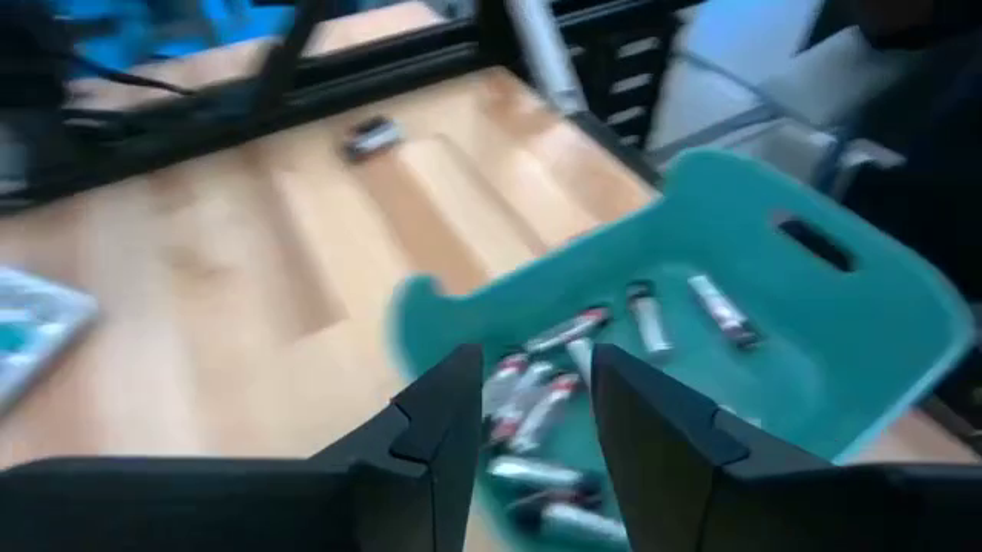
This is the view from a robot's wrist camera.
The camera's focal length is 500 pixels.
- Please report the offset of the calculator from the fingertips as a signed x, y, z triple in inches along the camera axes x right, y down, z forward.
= [-10.6, 0.0, 6.9]
